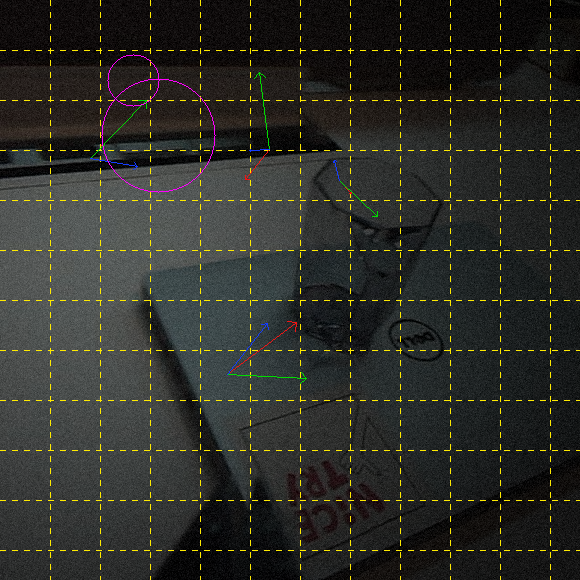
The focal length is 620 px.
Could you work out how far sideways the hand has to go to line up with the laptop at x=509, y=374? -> Right 6 inches.
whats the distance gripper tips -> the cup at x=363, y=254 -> 10 inches.
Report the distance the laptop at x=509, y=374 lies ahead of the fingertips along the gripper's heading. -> 11 inches.
